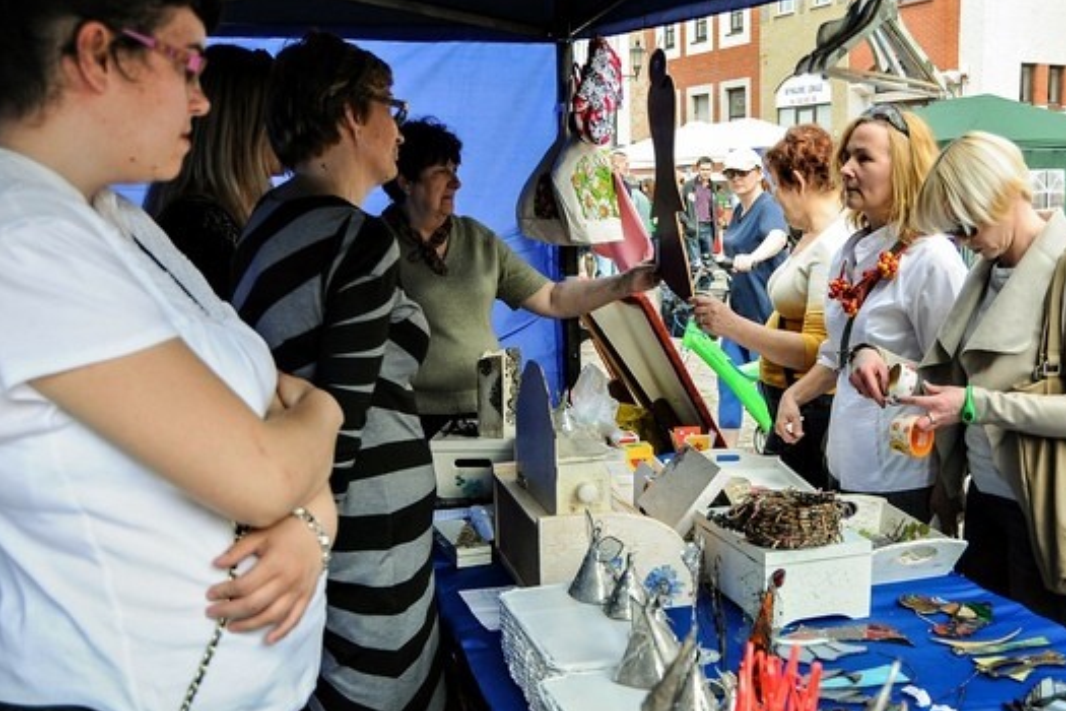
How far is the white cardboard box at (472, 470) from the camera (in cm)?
289.8
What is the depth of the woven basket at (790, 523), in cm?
213.3
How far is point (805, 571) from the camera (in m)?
2.119
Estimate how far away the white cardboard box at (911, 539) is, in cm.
238.3
